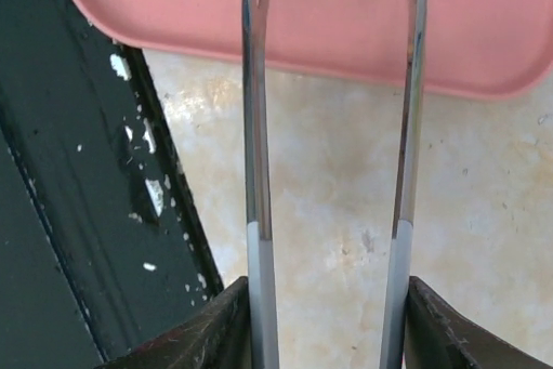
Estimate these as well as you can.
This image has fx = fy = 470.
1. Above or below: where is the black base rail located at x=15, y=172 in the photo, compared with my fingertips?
Above.
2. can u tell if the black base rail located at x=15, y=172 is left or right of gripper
Left!
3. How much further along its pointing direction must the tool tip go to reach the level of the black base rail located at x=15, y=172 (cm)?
7.2 centimeters forward.
